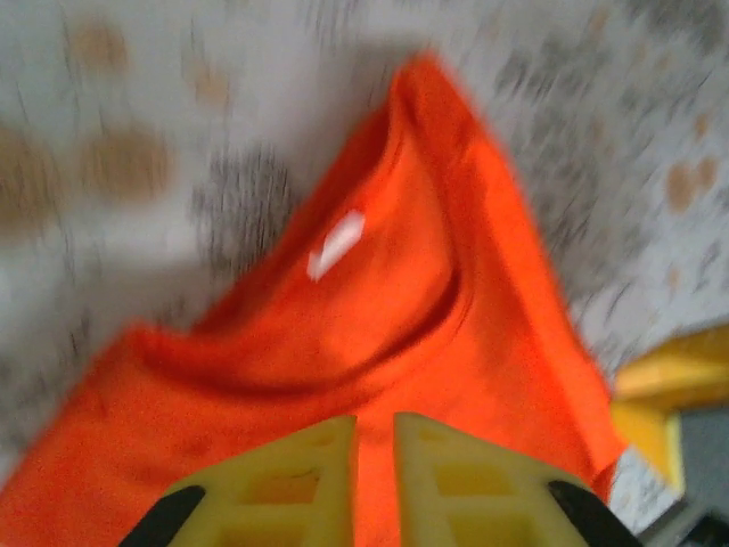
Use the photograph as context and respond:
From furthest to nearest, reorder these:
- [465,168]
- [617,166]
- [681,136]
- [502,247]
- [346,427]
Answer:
[681,136] > [617,166] > [502,247] > [465,168] > [346,427]

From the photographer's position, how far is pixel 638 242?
0.310 meters

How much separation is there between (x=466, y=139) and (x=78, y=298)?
16.9cm

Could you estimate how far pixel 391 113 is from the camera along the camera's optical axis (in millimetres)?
170

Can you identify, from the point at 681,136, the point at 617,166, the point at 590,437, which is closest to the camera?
the point at 590,437

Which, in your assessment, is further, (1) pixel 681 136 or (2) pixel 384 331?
(1) pixel 681 136

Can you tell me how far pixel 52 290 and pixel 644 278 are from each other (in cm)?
35.0

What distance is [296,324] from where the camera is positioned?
0.554 feet

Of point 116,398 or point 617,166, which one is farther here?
point 617,166

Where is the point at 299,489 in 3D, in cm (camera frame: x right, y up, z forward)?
(-1.1, -3.6, 7.3)

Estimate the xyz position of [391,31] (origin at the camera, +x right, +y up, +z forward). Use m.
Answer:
(0.011, 0.112, 0.204)

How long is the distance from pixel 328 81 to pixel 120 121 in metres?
0.084

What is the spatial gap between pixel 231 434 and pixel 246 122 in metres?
0.120

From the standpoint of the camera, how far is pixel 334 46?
0.191m

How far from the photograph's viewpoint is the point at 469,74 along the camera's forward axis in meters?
0.228

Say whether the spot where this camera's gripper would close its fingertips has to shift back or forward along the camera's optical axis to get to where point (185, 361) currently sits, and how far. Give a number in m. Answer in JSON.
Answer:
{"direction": "forward", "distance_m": 0.060}

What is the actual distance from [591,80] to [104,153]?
27.3cm

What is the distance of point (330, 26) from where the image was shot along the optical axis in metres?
0.190

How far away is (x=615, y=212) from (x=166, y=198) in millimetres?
275

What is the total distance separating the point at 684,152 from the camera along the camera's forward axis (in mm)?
331

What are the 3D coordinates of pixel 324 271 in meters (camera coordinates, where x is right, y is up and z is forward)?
(-0.017, 0.001, 0.169)

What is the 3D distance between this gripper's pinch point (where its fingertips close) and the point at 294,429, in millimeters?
86

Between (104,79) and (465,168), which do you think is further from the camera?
(465,168)

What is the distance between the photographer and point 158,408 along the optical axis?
149 mm

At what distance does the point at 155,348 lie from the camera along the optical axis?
14.8 centimetres

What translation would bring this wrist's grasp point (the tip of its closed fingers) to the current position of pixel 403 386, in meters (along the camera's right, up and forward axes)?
(0.013, -0.014, 0.096)

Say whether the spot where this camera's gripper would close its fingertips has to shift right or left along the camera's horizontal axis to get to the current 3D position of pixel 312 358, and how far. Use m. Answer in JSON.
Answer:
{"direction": "left", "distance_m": 0.023}
